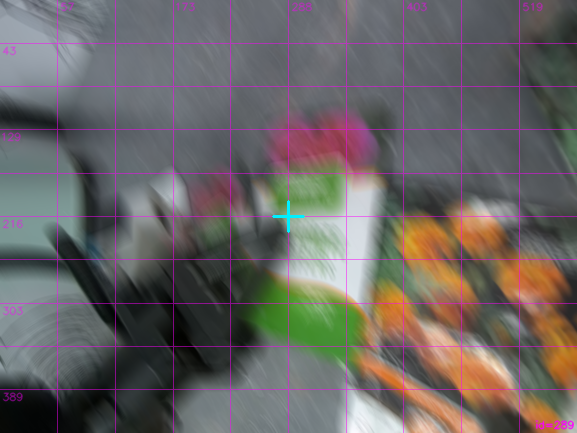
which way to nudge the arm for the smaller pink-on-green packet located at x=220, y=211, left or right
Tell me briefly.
Hmm, left.
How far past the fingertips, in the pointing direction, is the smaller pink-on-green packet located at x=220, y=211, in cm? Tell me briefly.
Something like 22.6 centimetres.
